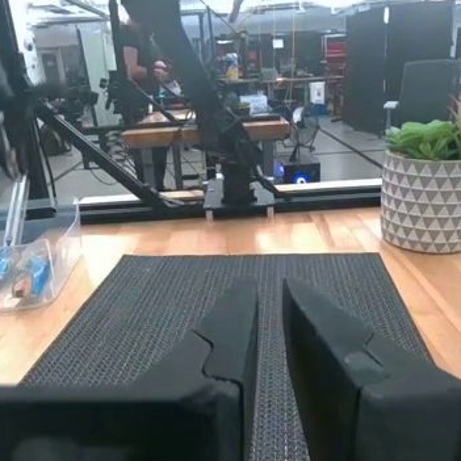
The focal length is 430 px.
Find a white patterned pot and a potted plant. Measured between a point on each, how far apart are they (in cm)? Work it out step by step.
White patterned pot: pixel (434, 189), depth: about 53.0 cm
Potted plant: pixel (436, 158), depth: about 53.8 cm
Offset in the image plane: about 4.1 cm
Depth offset = 53.8 - 53.0 = 0.8 cm
Straight-line distance = sqrt(offset in the image plane^2 + depth offset^2) = sqrt(4.1^2 + 0.8^2) = 4.2 cm
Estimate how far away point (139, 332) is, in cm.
43.5
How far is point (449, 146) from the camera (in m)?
0.539
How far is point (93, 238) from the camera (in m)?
0.705
